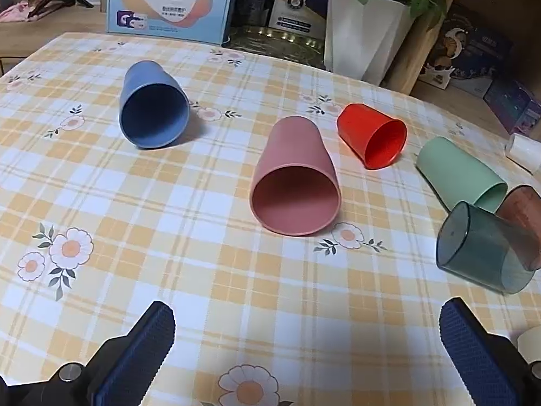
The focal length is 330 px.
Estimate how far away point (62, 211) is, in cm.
22.8
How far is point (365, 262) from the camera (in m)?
0.283
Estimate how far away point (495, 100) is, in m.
0.776
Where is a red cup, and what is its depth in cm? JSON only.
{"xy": [362, 133], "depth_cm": 35.2}
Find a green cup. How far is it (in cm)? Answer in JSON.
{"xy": [453, 172], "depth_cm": 34.2}
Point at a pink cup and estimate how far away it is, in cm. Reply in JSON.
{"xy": [294, 192], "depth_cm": 30.4}
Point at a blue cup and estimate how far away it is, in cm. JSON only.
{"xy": [155, 106], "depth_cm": 32.5}
